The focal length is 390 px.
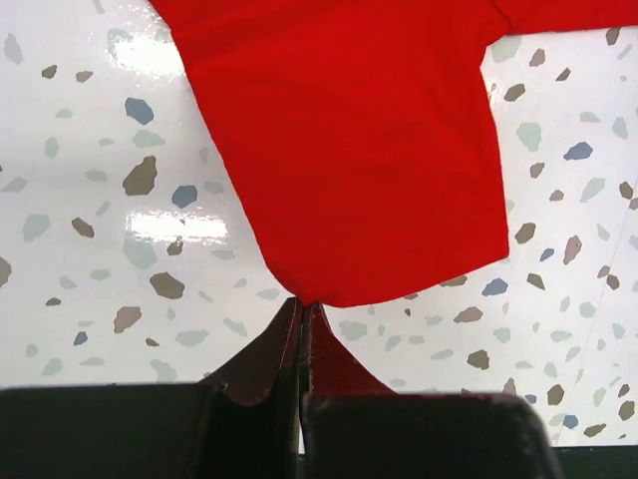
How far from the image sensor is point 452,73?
8.75 inches

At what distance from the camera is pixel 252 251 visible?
0.789 feet

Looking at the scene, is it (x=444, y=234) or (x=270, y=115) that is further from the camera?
(x=444, y=234)

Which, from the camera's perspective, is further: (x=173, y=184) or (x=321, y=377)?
(x=173, y=184)

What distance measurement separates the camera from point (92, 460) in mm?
30

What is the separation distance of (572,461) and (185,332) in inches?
13.01

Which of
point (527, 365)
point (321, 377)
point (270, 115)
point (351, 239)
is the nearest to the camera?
point (321, 377)

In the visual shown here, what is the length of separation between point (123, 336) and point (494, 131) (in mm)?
265

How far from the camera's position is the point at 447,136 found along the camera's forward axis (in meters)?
0.232

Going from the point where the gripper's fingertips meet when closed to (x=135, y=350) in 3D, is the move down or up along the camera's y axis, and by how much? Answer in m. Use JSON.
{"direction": "down", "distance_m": 0.045}

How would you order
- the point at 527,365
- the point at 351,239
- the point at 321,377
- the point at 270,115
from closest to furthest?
the point at 321,377, the point at 270,115, the point at 351,239, the point at 527,365

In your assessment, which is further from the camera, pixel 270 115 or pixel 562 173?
pixel 562 173

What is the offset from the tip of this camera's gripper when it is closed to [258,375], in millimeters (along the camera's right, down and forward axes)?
(-5, 3, -70)

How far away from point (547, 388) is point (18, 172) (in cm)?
38.5

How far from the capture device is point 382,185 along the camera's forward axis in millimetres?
236

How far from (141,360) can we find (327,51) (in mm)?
222

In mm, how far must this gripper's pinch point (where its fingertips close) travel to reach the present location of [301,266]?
100

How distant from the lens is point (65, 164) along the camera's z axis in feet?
0.700

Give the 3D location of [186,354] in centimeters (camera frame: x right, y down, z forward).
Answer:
(-9.1, 7.3, 25.4)

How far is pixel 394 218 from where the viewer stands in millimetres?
243

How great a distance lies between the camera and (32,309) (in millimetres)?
233

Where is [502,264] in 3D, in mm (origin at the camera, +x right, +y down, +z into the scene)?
(122, 15, 265)

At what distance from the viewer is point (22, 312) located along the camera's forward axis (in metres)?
0.233

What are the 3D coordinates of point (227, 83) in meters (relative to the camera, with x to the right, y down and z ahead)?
(-0.053, -0.087, 0.211)

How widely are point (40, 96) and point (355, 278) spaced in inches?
8.03

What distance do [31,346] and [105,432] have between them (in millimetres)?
271

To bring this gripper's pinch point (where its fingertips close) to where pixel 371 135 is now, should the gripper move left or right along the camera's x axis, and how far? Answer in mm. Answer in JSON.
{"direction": "right", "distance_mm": 35}
